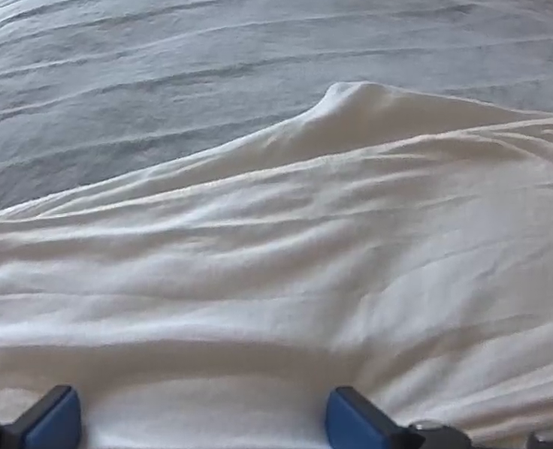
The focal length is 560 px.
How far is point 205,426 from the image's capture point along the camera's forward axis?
14.7 cm

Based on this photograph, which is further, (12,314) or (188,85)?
(188,85)

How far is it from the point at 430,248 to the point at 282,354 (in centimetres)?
7.1

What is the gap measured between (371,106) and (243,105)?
69 mm

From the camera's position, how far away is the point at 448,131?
0.250 metres

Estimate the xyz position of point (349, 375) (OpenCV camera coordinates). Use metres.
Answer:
(0.022, 0.044, 0.162)

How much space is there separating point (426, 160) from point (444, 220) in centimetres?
3.5

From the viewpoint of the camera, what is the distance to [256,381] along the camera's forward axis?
15.9 centimetres

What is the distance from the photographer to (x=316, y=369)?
163 mm

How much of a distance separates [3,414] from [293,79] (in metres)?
0.232

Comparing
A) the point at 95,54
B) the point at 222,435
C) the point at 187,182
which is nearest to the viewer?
the point at 222,435

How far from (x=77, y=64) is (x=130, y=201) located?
0.164m

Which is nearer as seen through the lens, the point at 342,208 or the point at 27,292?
the point at 27,292

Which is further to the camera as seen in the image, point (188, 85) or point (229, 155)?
point (188, 85)

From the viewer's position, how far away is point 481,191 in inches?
8.72

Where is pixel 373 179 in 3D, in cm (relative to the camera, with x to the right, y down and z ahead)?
(3.9, -1.8, 22.3)

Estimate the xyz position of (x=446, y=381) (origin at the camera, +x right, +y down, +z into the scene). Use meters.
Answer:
(0.053, 0.046, 0.160)

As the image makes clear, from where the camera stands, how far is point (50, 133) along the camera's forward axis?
0.264 meters

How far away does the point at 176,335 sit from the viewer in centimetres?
16.7

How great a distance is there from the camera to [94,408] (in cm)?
14.8

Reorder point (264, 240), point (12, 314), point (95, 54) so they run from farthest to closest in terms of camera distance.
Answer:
1. point (95, 54)
2. point (264, 240)
3. point (12, 314)

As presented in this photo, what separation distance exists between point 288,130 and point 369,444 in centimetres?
15.6

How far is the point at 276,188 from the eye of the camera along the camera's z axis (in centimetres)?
21.8
